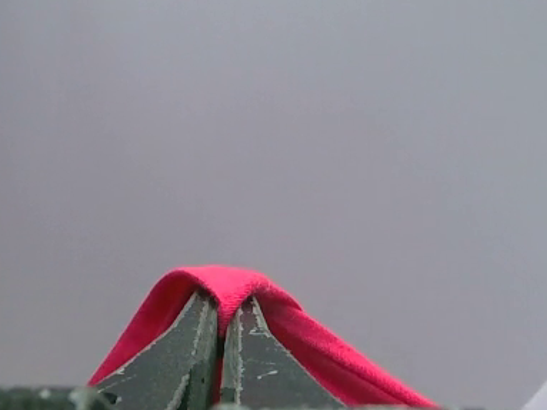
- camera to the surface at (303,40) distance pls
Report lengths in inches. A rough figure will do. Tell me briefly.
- The surface at (303,40) sits 22 inches from the camera.
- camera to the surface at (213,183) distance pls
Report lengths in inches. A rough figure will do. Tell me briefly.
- The surface at (213,183) sits 24 inches from the camera.
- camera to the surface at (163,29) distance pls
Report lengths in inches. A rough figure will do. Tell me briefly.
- The surface at (163,29) sits 24 inches from the camera.
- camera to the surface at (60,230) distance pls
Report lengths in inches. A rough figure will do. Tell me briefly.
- The surface at (60,230) sits 25 inches from the camera.
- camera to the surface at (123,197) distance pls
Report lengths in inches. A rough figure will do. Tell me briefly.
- The surface at (123,197) sits 24 inches from the camera.
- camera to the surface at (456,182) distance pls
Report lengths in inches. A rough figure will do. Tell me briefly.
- The surface at (456,182) sits 22 inches from the camera.
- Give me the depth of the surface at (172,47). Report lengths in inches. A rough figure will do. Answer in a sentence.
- By my estimate, the surface at (172,47) is 24 inches from the camera.
